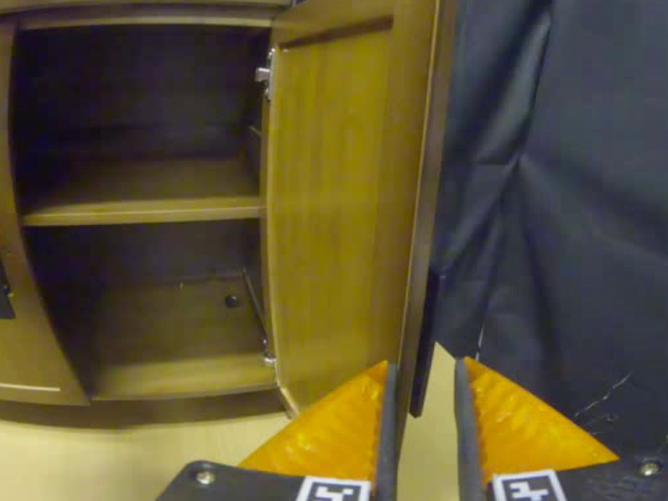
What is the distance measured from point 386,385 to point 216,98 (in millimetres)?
646

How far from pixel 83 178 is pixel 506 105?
2.852 ft

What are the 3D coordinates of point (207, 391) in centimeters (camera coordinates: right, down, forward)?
(-18.4, 22.7, 54.9)

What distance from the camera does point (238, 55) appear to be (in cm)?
62.5

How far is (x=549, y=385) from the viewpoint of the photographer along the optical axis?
2.809 ft

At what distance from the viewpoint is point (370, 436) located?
10.5 centimetres

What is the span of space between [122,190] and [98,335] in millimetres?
310

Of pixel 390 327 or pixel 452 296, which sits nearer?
pixel 390 327

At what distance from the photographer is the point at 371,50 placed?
0.598 feet

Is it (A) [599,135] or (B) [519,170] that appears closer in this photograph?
(A) [599,135]

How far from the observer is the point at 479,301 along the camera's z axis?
1013 millimetres

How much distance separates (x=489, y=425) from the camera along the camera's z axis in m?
0.102

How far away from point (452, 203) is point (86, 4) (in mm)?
832

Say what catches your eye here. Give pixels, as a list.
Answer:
- pale floor (101,483)

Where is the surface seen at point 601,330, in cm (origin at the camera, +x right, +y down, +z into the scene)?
(53.8, 21.0, 73.3)

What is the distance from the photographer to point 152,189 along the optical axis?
19.32 inches

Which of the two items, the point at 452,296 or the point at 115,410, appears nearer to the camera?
the point at 115,410

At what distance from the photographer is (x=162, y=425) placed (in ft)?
1.779
